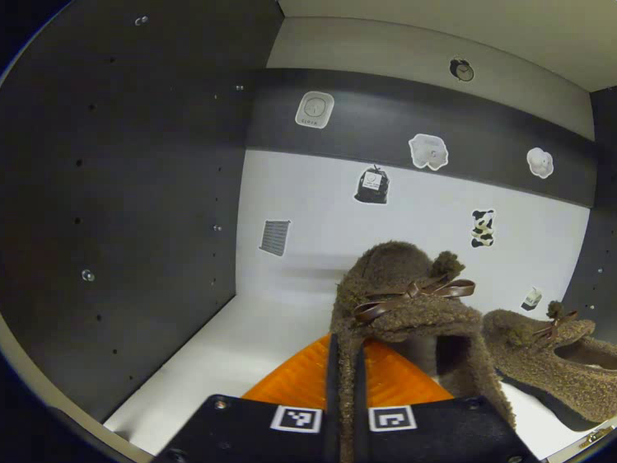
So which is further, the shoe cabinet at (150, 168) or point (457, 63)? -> Point (457, 63) lies farther out.
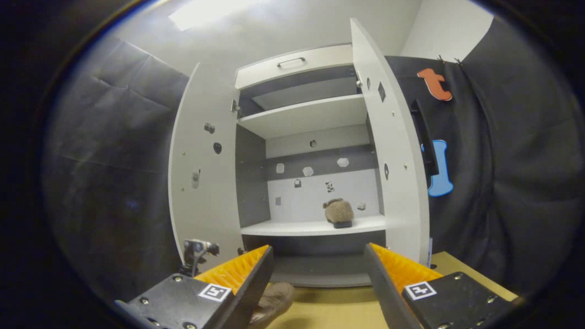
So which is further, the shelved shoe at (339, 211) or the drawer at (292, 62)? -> The drawer lies farther out.
